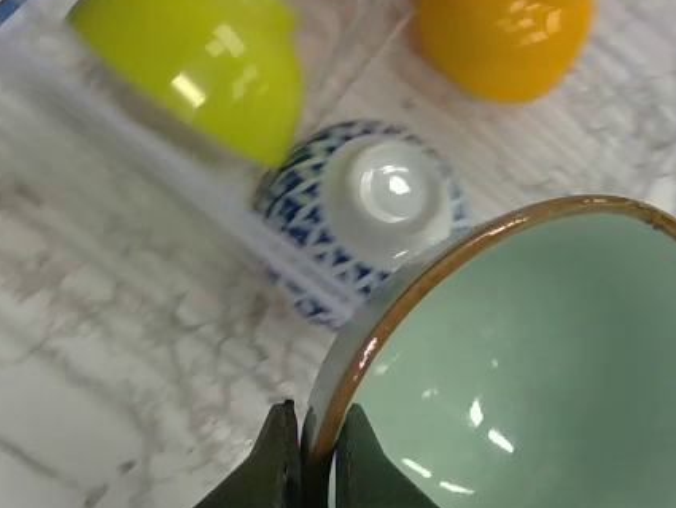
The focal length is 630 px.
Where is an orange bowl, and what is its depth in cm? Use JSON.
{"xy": [503, 21], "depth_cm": 34.1}
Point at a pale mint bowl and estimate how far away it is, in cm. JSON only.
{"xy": [559, 387], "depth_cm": 17.2}
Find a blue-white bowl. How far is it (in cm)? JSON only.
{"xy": [368, 195], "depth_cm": 28.6}
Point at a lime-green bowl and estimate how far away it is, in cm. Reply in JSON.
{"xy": [194, 51], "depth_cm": 24.3}
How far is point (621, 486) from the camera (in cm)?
17.1
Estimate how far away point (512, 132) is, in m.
0.410
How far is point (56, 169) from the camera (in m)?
0.335
